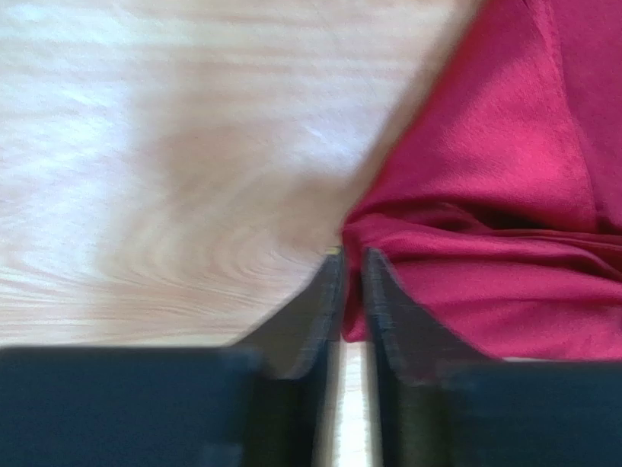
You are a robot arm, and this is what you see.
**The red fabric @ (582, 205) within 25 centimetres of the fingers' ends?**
yep

